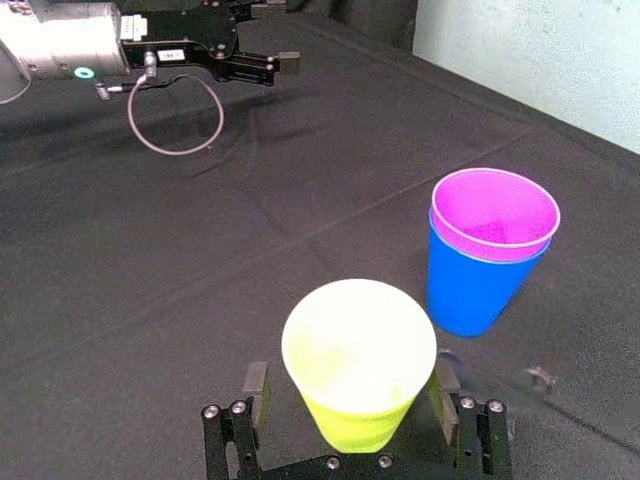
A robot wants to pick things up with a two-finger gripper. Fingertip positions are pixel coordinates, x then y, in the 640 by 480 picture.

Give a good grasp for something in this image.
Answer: [[409, 222], [561, 266]]

